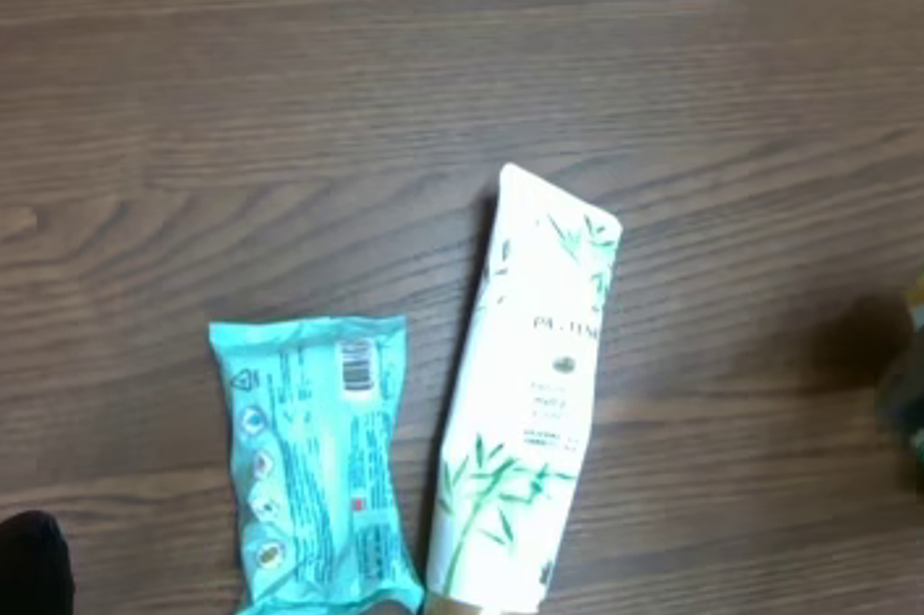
Q: Does the TCP fall short of the pale green packet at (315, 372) after 200 millimetres along its heading? True or false?
A: true
Q: Relative to the TCP, is the pale green packet off to the right? True or false?
A: false
Q: Give the straight-line distance between the white tube and the tool tip. Measure in millimeters. A rough figure will do. Just the number.
A: 272
